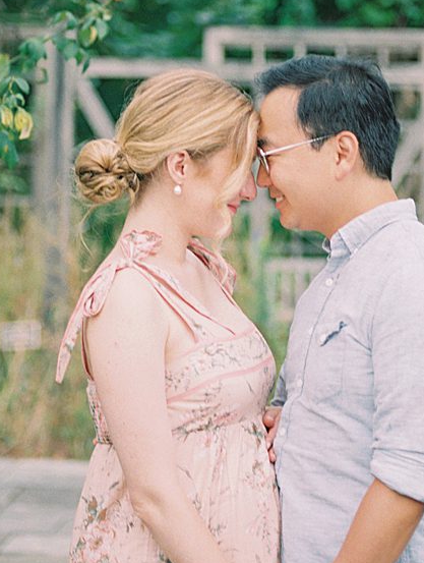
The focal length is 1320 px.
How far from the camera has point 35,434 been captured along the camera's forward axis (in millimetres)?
6786

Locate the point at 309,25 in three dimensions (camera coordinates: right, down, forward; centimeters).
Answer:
(63, -164, 839)

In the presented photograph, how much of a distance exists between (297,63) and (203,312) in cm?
41

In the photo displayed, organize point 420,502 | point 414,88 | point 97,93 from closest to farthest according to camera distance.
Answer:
1. point 420,502
2. point 414,88
3. point 97,93

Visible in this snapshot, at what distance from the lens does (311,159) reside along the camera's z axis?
200cm

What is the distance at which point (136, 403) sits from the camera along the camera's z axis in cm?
189

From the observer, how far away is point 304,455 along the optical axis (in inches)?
78.1

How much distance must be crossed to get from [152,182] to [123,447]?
0.42m

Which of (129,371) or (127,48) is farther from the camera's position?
(127,48)

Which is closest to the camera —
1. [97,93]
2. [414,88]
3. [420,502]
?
[420,502]

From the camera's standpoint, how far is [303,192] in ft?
6.64

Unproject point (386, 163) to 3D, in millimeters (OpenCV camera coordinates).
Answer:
(272, -183, 2037)

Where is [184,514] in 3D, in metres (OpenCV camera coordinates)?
(-0.04, 0.33, 1.90)

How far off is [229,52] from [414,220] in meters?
6.95

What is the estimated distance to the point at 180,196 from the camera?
2052 mm

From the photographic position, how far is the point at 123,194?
209cm

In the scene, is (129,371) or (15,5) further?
(15,5)

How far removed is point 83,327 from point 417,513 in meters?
0.56

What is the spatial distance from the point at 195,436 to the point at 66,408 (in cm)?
498

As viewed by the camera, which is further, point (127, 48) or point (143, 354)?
point (127, 48)

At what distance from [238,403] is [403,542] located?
0.35 metres

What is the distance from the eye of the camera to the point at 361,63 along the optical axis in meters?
2.03

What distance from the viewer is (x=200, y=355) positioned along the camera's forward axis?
1.99 m
